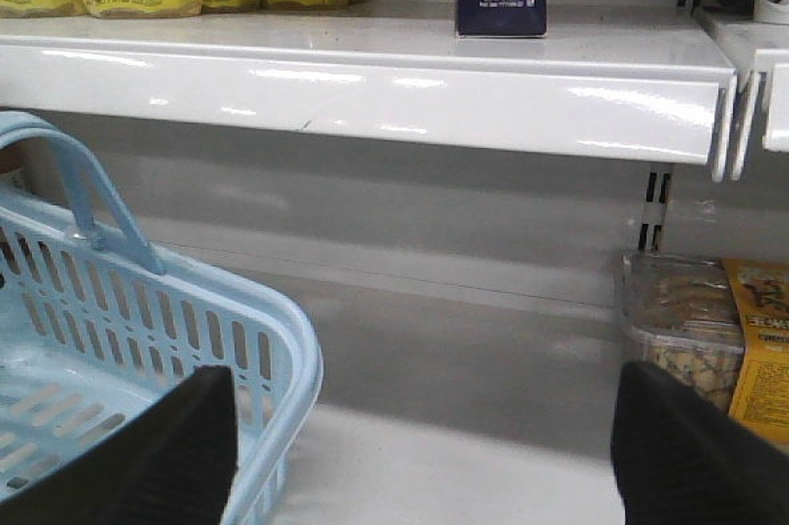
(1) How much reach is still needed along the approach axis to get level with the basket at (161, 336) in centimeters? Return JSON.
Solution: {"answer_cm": 27.8}
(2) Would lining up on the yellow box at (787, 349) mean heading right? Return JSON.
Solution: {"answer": true}
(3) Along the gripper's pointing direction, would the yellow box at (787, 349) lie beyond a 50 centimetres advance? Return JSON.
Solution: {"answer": false}
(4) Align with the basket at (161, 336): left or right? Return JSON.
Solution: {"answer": "left"}
